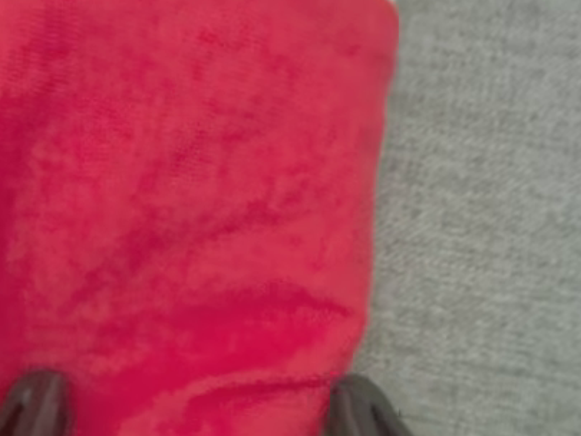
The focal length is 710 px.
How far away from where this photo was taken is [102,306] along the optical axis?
0.096 metres

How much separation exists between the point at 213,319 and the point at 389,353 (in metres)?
0.026

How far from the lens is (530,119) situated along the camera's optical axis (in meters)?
0.119

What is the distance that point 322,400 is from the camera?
0.315 feet

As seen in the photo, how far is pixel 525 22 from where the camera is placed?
12.7 centimetres

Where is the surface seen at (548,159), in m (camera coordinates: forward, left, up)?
(0.117, -0.038, 0.008)

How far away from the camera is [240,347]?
94 millimetres

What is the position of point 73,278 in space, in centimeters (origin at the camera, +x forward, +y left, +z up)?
(9.6, 3.0, -0.8)

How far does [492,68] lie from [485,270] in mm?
34

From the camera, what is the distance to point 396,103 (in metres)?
0.119

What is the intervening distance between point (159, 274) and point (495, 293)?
4.8 cm

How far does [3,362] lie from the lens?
9.3 centimetres

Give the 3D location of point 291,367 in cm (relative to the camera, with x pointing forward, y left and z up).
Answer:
(9.4, 0.0, -2.0)

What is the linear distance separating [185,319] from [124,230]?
0.015 metres

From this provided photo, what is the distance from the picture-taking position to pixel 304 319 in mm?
97

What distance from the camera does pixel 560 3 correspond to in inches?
5.06

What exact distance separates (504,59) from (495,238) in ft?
0.101

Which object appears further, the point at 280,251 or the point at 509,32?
the point at 509,32

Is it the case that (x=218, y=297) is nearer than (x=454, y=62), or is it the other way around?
(x=218, y=297)
